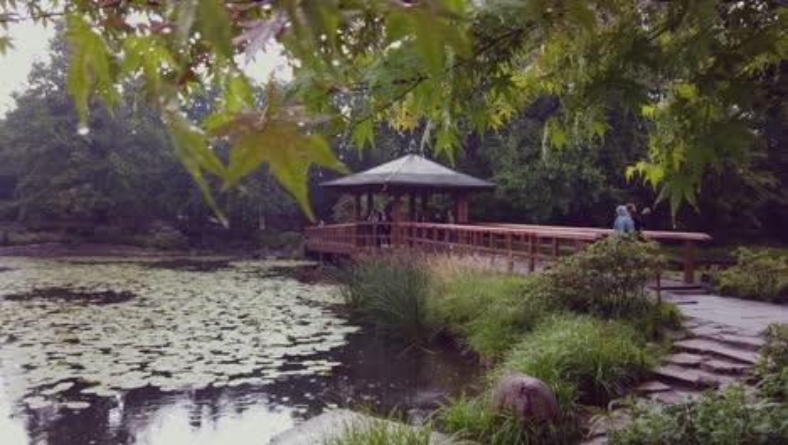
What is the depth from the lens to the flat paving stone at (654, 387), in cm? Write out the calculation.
Opposite edges: (637, 390), (670, 386)
True size parallel to the image plane ~ 25.5 cm
Size in the image = sqrt((670 - 637)**2 + (390 - 386)**2) = 33 px
Focal length ~ 620 px
Distance from the camera = focal length * true size / size in the image = 620 * 25.5 / 33 = 479.1 cm
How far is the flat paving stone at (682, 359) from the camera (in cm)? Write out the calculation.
Opposite edges: (666, 356), (703, 360)
True size parallel to the image plane ~ 31.3 cm
Size in the image = sqrt((703 - 666)**2 + (360 - 356)**2) = 37 px
Distance from the camera = focal length * true size / size in the image = 620 * 31.3 / 37 = 524.5 cm
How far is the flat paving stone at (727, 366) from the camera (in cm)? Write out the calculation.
Opposite edges: (699, 363), (747, 369)
True size parallel to the image plane ~ 38.4 cm
Size in the image = sqrt((747 - 699)**2 + (369 - 363)**2) = 48 px
Distance from the camera = focal length * true size / size in the image = 620 * 38.4 / 48 = 496.0 cm
